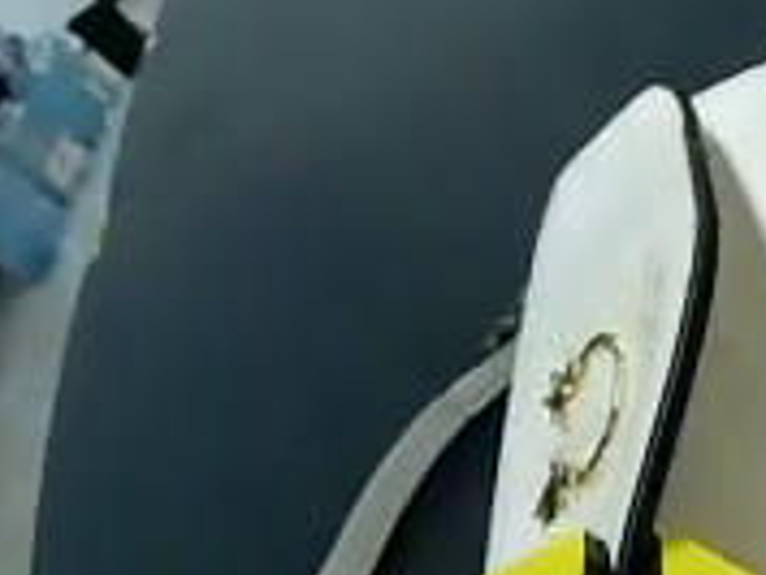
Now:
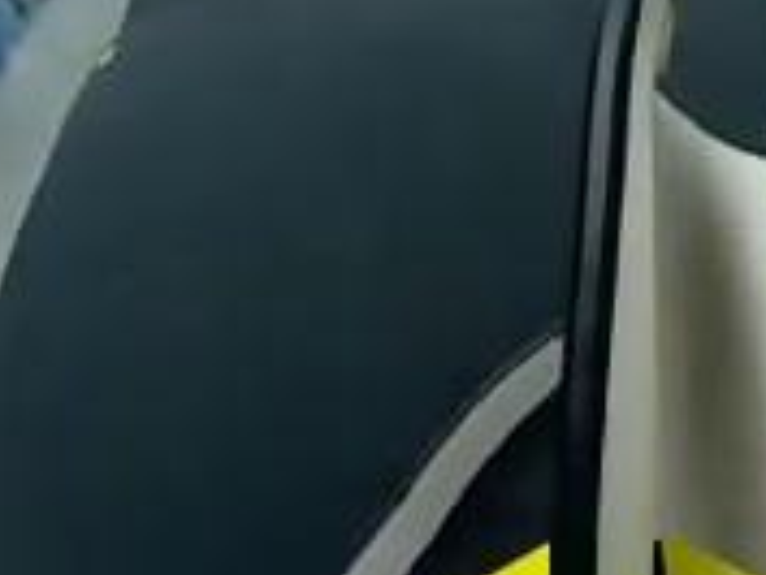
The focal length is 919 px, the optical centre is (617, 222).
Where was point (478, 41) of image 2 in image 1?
[387, 156]
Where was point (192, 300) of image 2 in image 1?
[197, 446]
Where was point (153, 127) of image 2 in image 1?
[148, 301]
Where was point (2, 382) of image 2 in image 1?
[66, 553]
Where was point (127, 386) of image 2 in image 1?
[159, 533]
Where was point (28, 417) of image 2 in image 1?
out of view
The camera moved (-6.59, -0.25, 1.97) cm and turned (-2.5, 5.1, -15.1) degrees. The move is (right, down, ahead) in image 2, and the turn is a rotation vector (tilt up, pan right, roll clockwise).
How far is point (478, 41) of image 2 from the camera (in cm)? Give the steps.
In image 1: (387, 156)
Lens distortion: small
Corrected for the turn = (387, 156) rotated by (2.5, -5.1, 15.1) degrees = (329, 43)
Shift in x = 329 - 478 = -149 px
Pixels from centre = 329 - 617 = -288 px
Depth = (focal length × move right - pixels from centre × move ahead) / shift = (919 × (-6.59) - (-288) × 1.97) / (-149) = (-6056.21 - (-567.36)) / (-149) = -5488.85 / (-149) = 36.8 cm
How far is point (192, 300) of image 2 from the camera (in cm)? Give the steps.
In image 1: (197, 446)
Lens distortion: too large to triangulate
Estimated depth ≈ 31.4 cm
